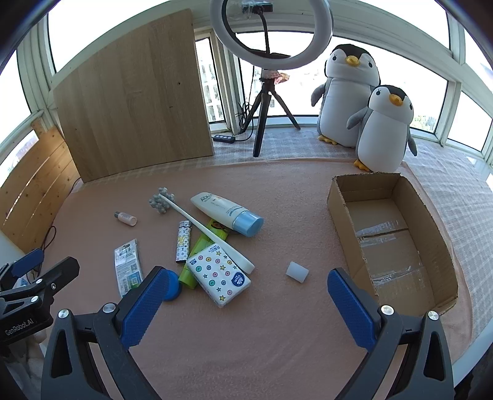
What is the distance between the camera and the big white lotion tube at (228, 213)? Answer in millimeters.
296 mm
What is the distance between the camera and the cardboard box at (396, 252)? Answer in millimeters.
243 mm
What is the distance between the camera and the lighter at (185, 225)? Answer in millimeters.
326 mm
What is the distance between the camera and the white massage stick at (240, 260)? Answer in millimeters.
257 mm
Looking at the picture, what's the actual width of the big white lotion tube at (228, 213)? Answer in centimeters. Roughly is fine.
4 cm
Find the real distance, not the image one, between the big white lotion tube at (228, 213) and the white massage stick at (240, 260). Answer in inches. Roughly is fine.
3 in
